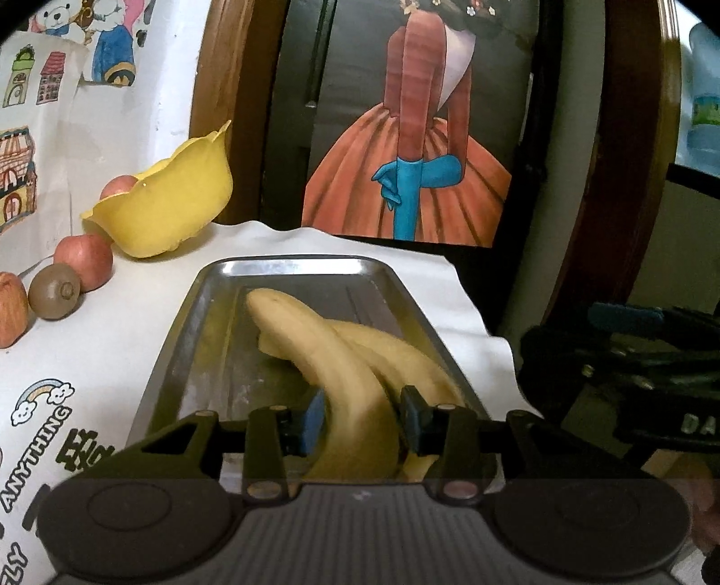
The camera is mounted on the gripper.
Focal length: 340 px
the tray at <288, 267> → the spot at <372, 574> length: 33.8 centimetres
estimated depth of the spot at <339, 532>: 4.7 centimetres
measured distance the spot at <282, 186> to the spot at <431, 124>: 40.0 centimetres
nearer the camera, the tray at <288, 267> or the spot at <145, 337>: the spot at <145, 337>
